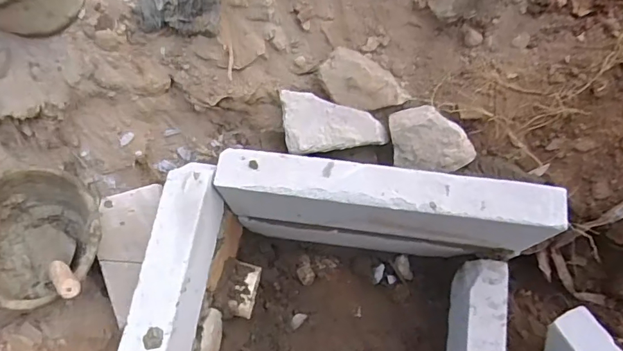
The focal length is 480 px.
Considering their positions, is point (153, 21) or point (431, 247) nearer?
point (153, 21)

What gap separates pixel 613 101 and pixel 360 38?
493 mm

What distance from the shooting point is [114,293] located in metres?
0.908

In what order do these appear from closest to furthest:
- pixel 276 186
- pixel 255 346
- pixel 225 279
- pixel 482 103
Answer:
1. pixel 276 186
2. pixel 482 103
3. pixel 225 279
4. pixel 255 346

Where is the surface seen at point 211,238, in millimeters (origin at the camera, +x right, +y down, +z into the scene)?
(-187, 118, 897)

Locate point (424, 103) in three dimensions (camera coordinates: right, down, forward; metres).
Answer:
(0.238, -0.150, 1.006)

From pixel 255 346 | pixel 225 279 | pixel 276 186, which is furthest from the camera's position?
pixel 255 346

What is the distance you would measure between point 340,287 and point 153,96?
64.7 centimetres

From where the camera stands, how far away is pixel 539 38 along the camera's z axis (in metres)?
0.937

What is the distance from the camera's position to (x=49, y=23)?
0.850 m

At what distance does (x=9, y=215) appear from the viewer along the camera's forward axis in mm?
919

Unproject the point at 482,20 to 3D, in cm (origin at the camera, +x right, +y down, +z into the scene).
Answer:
(34.1, -30.9, 95.8)

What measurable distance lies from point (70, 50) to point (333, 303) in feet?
2.700

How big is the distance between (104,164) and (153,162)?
0.098 meters

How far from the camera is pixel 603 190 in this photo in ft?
2.920

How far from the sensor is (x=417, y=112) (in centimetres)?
94.4

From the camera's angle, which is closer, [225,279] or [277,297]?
[225,279]

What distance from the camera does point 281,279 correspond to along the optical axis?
1.235 m

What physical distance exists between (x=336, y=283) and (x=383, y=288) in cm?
12.1

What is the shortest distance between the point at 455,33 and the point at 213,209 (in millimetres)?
593

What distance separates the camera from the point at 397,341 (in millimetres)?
1177

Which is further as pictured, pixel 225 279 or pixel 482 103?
pixel 225 279

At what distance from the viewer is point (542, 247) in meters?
1.047
